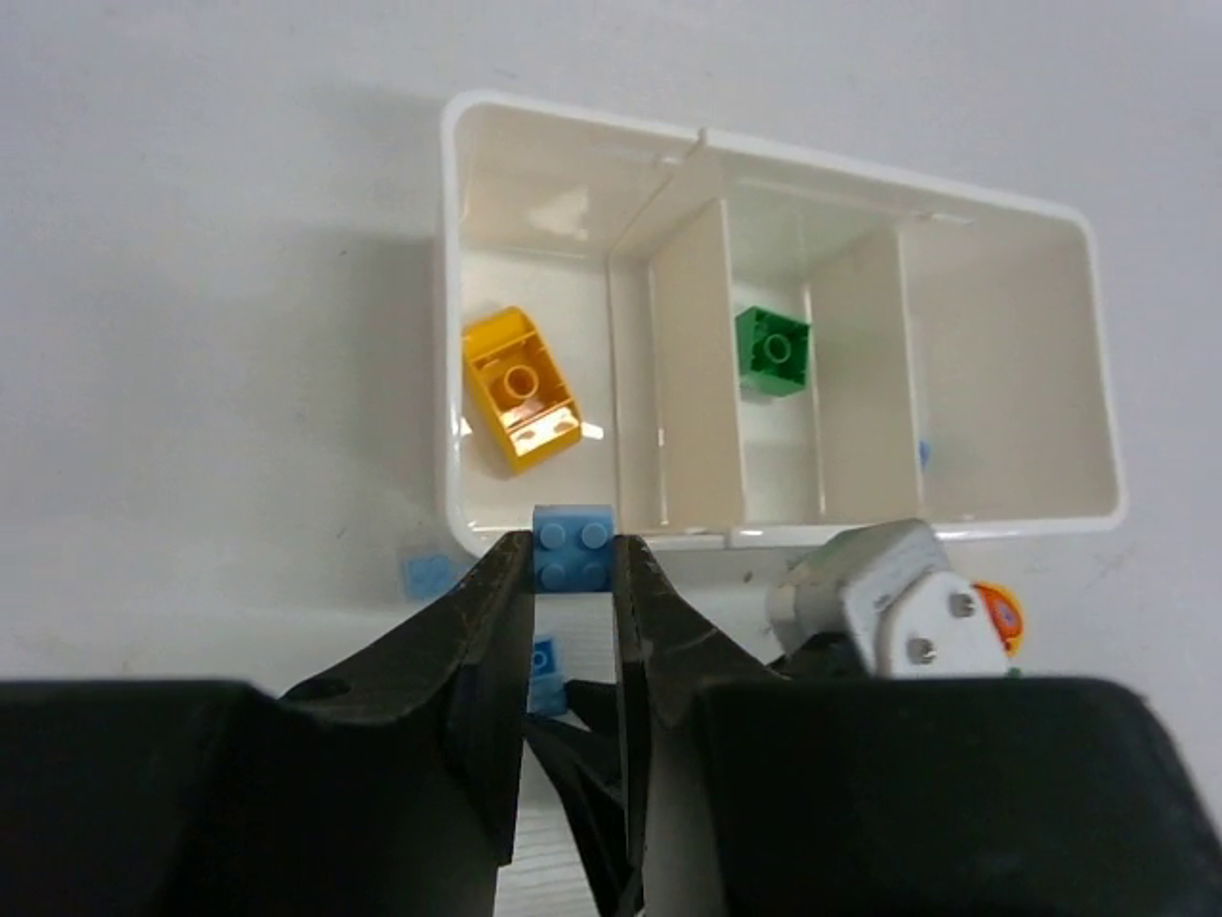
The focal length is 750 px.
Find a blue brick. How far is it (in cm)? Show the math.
Position in the image: (569, 533)
Opposite edges: (573, 507), (573, 591)
Apparent span = 591 - 507 = 84 px
Physical span ~ 1.7 cm
Distance from the camera = focal length * physical span / apparent span = 750 * 1.7 / 84 = 15.2 cm
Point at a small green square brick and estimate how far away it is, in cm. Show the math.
Position in the image: (774, 342)
Opposite edges: (773, 312), (773, 394)
Apparent span = 394 - 312 = 82 px
Physical span ~ 3.7 cm
Distance from the camera = focal length * physical span / apparent span = 750 * 3.7 / 82 = 33.8 cm
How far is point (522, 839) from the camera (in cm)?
29.4
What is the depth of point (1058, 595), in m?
0.427
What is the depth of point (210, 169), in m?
0.277
